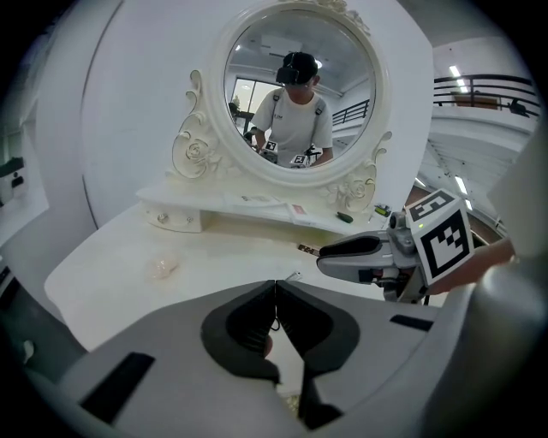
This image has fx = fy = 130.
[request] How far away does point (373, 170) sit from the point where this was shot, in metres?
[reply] approximately 0.357 m
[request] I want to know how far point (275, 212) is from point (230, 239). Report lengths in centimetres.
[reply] approximately 13.3 cm
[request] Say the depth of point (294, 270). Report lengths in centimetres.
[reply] approximately 27.5 cm
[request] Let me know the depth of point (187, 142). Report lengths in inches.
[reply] approximately 11.2 in
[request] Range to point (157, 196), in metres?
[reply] approximately 0.237 m
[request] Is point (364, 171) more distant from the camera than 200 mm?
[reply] yes
